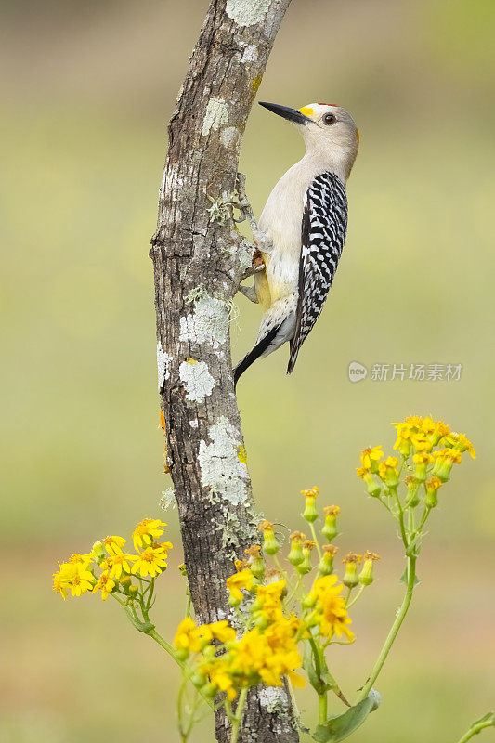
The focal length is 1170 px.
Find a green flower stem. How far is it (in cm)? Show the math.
Pixel: (393, 629)
Edge pixels: (359, 701), (415, 558)
Apparent size = √((415 - 359)² + (701 - 558)²) = 154 px
Actual size ≈ 8.9 cm
Depth = focal length · actual size / apparent size = 1170 · 8.9 / 154 = 67.6 cm
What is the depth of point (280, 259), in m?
0.894
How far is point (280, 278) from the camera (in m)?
0.892
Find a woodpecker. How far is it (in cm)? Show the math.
Pixel: (304, 230)
Edge pixels: (237, 381), (332, 105)
Apparent size = √((332 - 237)² + (381 - 105)²) = 292 px
Actual size ≈ 23.0 cm
Depth = focal length · actual size / apparent size = 1170 · 23.0 / 292 = 92.2 cm
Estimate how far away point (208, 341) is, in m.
0.738
